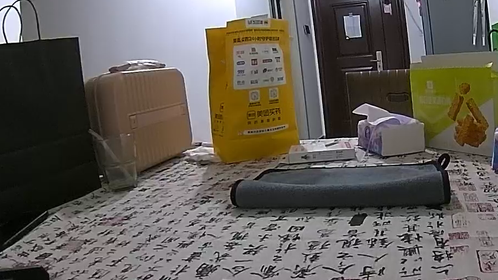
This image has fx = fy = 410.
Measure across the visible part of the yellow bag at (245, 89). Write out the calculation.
Actual span ≈ 18.7 cm
Endpoints: (209, 93), (292, 85)
Span in the image = sqrt((292 - 209)^2 + (93 - 85)^2) = 83 px
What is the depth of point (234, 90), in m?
0.837
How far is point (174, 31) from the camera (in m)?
3.204
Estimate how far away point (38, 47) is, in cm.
63.5
